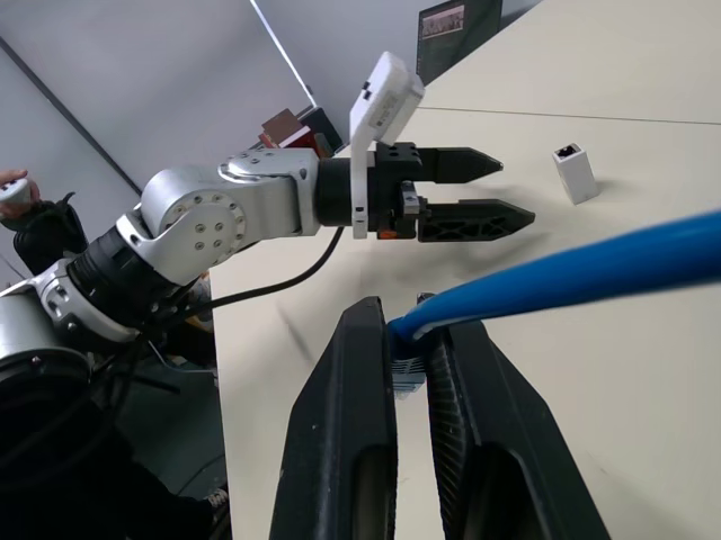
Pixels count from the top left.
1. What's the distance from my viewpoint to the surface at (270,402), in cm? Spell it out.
Thirty centimetres.
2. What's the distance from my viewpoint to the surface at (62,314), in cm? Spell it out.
Twenty-six centimetres.
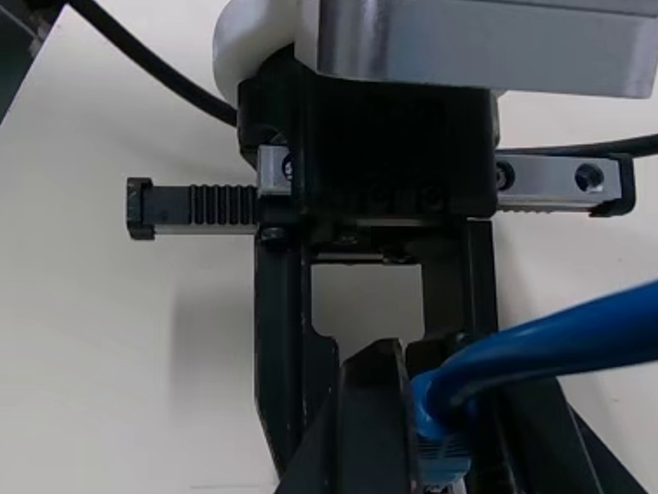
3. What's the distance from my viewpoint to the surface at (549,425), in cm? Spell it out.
Seven centimetres.
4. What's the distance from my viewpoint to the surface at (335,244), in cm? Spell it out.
Fourteen centimetres.
